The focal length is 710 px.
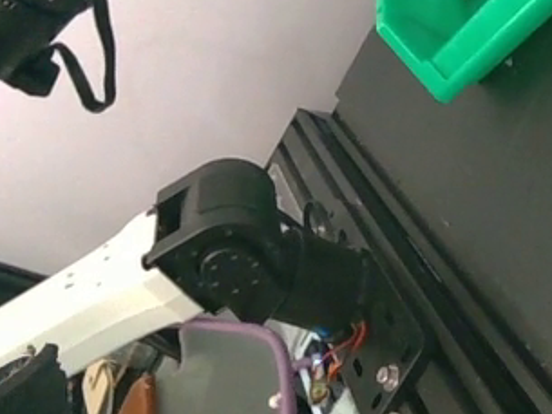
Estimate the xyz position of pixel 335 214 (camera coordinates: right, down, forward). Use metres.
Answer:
(0.049, 0.006, 0.579)

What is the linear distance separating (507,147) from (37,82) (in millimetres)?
270

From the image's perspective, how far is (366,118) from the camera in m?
0.627

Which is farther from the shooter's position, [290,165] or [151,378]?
[151,378]

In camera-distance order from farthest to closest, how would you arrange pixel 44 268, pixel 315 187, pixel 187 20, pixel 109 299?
pixel 44 268 → pixel 187 20 → pixel 315 187 → pixel 109 299

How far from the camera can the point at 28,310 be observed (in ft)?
1.599

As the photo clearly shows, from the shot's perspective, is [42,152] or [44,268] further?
[44,268]

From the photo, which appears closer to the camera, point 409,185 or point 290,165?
point 409,185

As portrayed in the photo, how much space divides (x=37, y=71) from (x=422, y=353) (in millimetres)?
261

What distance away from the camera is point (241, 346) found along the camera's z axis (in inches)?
26.54

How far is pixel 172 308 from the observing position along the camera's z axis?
17.80 inches

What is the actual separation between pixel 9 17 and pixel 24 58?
0.095 feet

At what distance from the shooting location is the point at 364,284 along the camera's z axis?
1.572ft

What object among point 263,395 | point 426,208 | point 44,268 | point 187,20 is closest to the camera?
point 426,208

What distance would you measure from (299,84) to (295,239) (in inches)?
13.38

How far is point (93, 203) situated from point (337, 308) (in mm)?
399

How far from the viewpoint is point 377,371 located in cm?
44.4

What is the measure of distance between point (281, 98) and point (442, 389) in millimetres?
442

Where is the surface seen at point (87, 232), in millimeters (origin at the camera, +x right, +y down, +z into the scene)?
(-199, 25, 805)

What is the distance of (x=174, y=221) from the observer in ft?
1.510

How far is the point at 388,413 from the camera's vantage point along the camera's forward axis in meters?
0.431

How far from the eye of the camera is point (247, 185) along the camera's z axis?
44.8 cm

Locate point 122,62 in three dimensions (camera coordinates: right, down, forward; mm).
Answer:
(-152, -145, 726)
